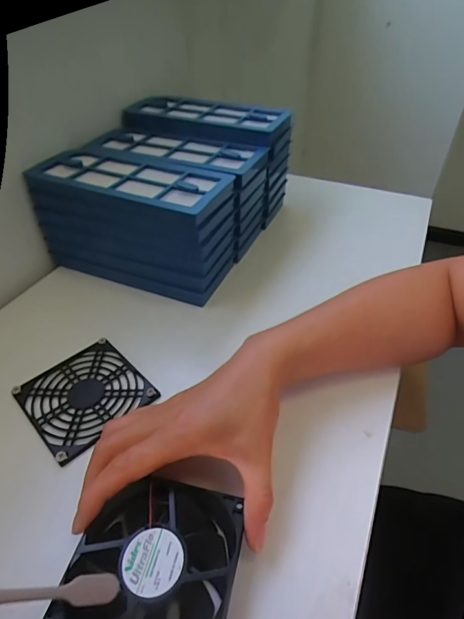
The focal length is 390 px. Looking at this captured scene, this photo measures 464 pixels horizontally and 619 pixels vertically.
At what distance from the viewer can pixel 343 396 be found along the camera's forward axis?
12.86 inches

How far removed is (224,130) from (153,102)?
0.382 ft

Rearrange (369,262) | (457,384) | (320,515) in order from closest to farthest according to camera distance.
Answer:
(320,515) < (457,384) < (369,262)

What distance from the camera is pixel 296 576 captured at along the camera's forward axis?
0.239 metres

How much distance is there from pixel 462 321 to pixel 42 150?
79.5 cm

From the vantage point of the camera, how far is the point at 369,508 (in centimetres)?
27.3

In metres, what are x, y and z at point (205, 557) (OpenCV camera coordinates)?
(-0.016, 0.153, 0.240)

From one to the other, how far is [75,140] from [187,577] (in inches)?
30.53

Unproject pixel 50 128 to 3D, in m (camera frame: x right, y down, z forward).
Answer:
(-0.345, -0.345, 0.741)

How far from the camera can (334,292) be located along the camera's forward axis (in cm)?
75.1

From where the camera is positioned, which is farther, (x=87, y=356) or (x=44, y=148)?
(x=44, y=148)

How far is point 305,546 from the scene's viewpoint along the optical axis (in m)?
0.251

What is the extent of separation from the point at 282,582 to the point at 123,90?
0.705 metres

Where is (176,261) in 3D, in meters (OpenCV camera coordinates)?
(-0.056, -0.049, 0.392)

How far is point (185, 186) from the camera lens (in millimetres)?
375

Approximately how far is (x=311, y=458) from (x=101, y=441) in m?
0.155

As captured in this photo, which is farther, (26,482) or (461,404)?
(461,404)

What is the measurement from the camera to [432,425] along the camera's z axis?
1.807 ft

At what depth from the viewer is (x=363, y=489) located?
0.282 meters

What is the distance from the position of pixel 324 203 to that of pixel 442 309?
1.217 ft

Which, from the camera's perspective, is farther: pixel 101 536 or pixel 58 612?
pixel 101 536

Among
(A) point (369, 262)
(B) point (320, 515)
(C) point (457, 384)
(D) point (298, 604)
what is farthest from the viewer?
(A) point (369, 262)

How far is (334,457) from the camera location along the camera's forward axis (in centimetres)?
29.9
